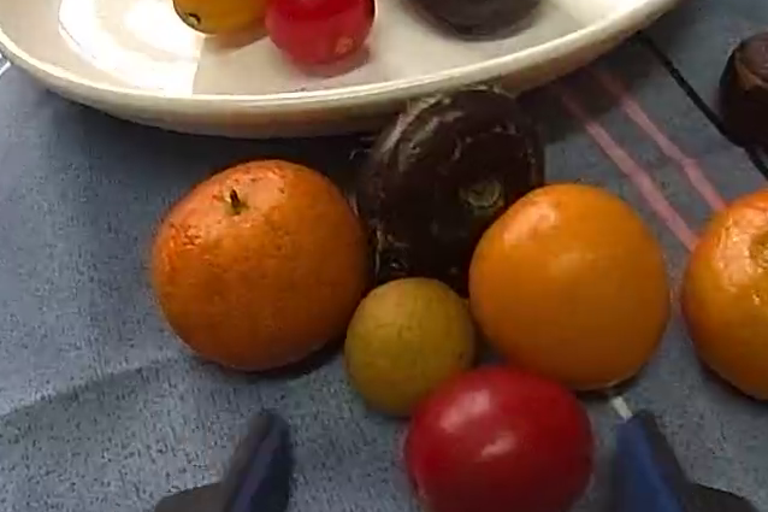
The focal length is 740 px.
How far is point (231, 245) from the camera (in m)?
0.13
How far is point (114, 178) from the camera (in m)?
0.18
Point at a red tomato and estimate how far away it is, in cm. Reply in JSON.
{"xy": [497, 452], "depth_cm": 11.3}
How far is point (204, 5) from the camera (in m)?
0.19
